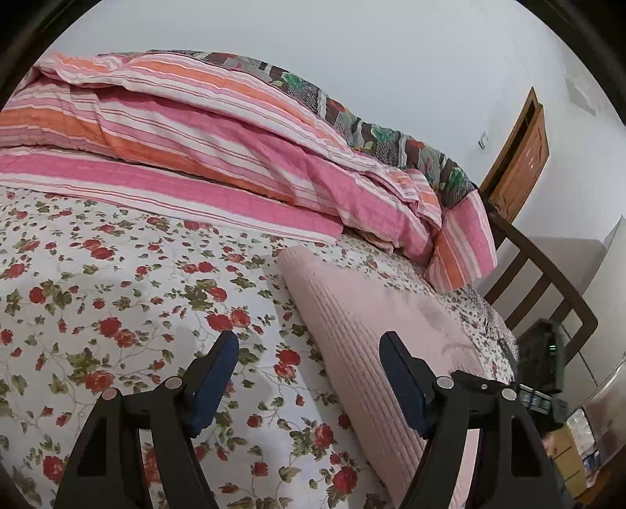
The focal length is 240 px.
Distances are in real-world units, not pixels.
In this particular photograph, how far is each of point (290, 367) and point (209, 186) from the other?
0.302 meters

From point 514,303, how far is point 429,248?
39.2 cm

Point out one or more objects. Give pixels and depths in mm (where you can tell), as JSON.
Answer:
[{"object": "wooden door", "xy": [516, 165]}, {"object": "pale pink ribbed knit garment", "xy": [375, 325]}, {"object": "floral bedsheet", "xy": [117, 297], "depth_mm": 149}]

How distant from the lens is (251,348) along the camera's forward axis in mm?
186

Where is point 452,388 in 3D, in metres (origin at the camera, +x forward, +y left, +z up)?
(0.068, -0.052, -0.042)

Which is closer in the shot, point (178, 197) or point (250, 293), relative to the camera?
point (250, 293)

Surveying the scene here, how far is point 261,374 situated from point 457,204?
26.28 inches

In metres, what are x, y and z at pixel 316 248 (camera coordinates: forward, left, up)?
(0.409, -0.012, 0.040)

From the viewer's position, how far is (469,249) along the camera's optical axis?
0.521 m

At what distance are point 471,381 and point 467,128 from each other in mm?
1256

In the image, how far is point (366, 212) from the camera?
0.476m

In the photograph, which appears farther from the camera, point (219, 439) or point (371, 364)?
point (371, 364)

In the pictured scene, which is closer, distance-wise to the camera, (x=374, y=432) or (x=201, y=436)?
(x=201, y=436)

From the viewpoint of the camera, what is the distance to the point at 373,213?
485 millimetres

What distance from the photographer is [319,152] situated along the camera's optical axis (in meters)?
0.391

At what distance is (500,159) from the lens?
1.071 meters

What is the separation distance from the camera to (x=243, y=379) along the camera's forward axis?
157 mm

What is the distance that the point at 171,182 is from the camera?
0.304m
